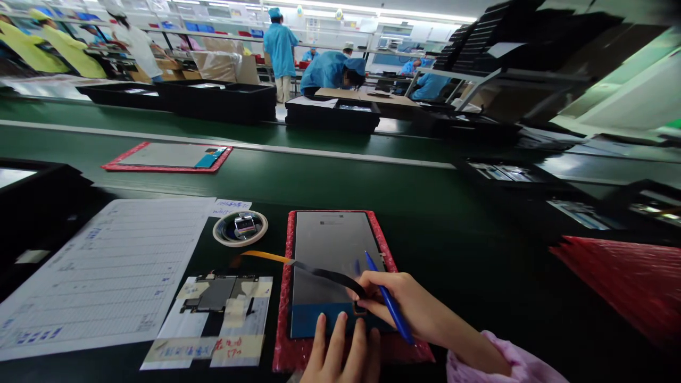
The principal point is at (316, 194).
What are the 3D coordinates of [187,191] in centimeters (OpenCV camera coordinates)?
(-33.7, -1.2, 43.1)

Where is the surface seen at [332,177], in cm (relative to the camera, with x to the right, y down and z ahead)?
(5.5, -7.4, 55.3)

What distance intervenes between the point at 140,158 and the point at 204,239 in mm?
480

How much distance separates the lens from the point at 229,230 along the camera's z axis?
33.4 centimetres

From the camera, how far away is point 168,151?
1.847 feet

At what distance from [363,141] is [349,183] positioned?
426 millimetres

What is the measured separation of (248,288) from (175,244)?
6.97 inches

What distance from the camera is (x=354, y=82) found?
5.828 feet

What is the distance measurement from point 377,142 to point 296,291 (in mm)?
894

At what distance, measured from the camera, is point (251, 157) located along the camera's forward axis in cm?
56.4

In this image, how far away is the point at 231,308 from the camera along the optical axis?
0.231m

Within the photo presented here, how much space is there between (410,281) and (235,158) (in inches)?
23.84

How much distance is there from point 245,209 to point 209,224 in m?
0.079

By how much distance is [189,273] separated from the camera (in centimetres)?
26.7

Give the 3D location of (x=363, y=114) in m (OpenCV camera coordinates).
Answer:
(0.211, -0.479, 0.744)

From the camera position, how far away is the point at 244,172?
0.516 metres

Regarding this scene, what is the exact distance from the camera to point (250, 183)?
0.494 m

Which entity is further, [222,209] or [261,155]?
[261,155]

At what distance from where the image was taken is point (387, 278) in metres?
0.212
